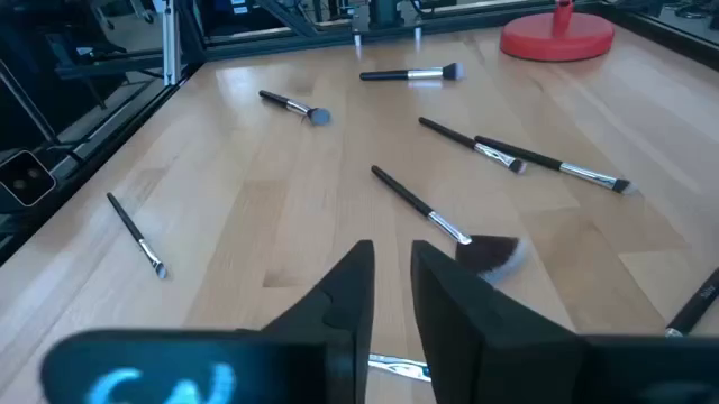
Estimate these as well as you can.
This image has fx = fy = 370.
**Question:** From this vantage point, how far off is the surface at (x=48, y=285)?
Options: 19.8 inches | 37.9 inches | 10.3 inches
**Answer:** 10.3 inches

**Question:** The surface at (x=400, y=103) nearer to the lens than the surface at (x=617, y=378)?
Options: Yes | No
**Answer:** No

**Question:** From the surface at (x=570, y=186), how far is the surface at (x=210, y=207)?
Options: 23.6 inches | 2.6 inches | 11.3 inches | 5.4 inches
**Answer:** 11.3 inches

